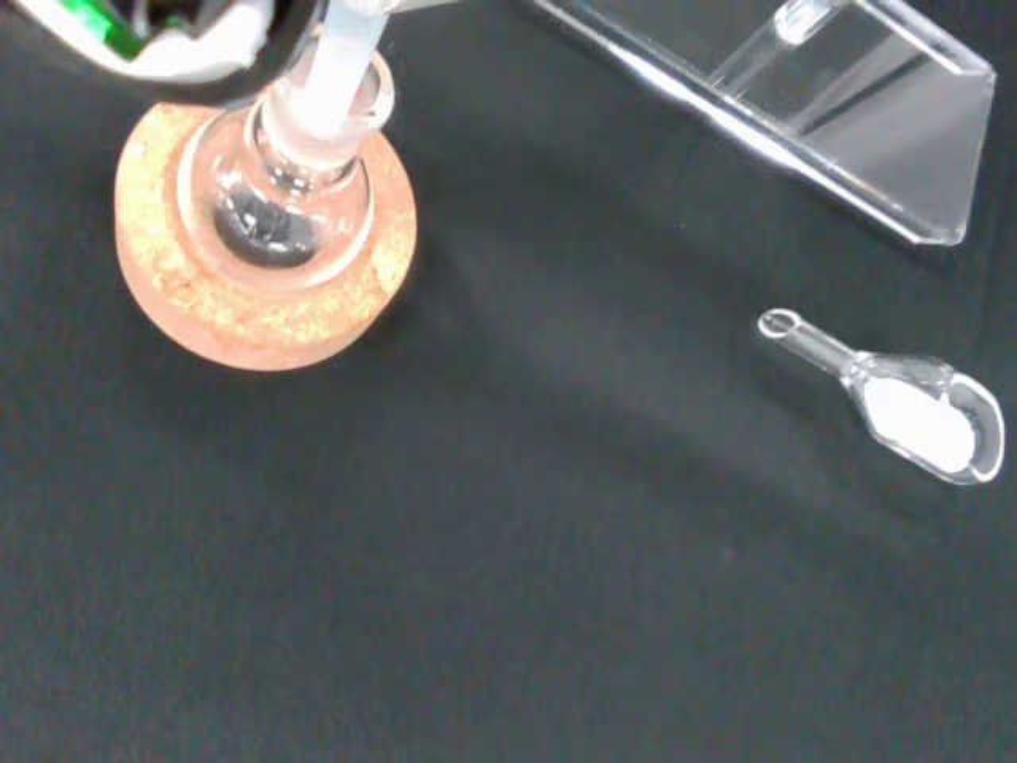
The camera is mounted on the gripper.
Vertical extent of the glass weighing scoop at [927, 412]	2.1 cm.
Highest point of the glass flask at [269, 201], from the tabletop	9.1 cm.
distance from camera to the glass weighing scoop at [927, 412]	35.9 cm.
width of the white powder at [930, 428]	2.1 cm.
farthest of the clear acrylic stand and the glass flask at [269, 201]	The clear acrylic stand.
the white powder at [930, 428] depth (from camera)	36.0 cm.
